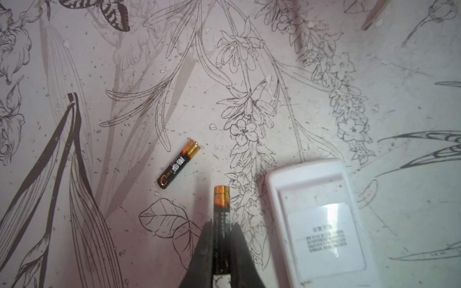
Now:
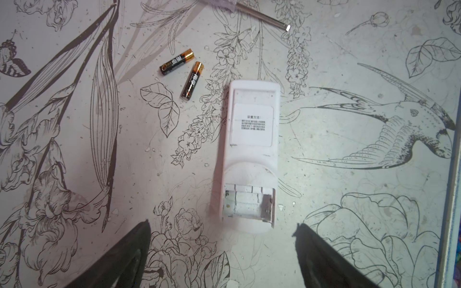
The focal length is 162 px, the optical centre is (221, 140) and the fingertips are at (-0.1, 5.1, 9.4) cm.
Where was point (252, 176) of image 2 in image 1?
out of view
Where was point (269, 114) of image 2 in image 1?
[346, 216]
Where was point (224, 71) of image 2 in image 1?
[248, 154]
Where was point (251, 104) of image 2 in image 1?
[312, 208]
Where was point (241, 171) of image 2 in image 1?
out of view
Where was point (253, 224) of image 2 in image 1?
out of view
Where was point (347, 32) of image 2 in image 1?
[402, 42]
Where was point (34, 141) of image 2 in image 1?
out of view
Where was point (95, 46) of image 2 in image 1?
[62, 170]
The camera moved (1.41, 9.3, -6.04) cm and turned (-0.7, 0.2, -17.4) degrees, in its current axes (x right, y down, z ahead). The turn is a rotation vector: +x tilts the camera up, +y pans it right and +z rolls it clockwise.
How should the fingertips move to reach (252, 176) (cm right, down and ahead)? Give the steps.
Match in image 1: out of view, so can't triangulate
Depth ≈ 16.0 cm
Right of the camera ≈ 3.0 cm
Down from the camera ≈ 3.3 cm
From the fingertips = (right, down, depth) − fingertips = (3.0, 3.3, 16.0) − (-0.1, 5.1, 9.4) = (3.1, -1.8, 6.6) cm
Is that point where the fingertips would close? no
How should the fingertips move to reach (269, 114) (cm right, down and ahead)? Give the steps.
Match in image 1: (346, 216)
Lens distortion: small
Corrected for the turn = (346, 216) rotated by (0.7, -0.2, 17.4) degrees = (316, 247)
Disparity in y = 247 − 114 = 133 px
Pixels from centre = 247 − 140 = 107 px
Depth = (focal length × move down − pixels from centre × move ahead) / disparity = (162 × 9.3 − 107 × (-6.04)) / 133 = (1506.6 − (-646.28)) / 133 = 2152.88 / 133 = 16.2 cm
Right of the camera = (x − centre x) × depth / focal length = (269 − 221) × 16.2 / 162 = 4.8 cm
Down from the camera = (y − centre y) × depth / focal length = (114 − 140) × 16.2 / 162 = -2.6 cm
From the fingertips = (right, down, depth) − fingertips = (4.8, -2.6, 16.2) − (-0.1, 5.1, 9.4) = (4.9, -7.7, 6.8) cm
Is that point where the fingertips would close? no
